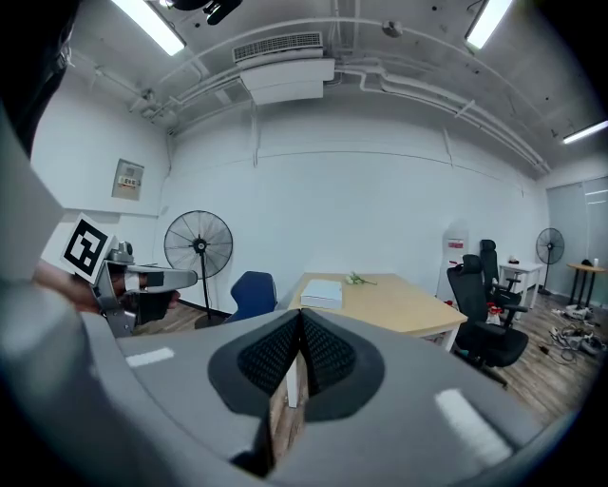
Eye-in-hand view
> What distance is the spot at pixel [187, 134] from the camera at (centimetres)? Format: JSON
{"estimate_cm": 206.7}
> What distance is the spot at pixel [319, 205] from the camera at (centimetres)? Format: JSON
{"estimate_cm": 176.8}
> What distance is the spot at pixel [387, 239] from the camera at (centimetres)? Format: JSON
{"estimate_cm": 166.9}
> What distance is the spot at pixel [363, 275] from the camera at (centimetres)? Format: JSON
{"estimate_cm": 163.4}
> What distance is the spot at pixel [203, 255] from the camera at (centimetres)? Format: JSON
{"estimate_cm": 172.3}
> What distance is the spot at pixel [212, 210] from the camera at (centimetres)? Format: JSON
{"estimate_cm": 199.0}
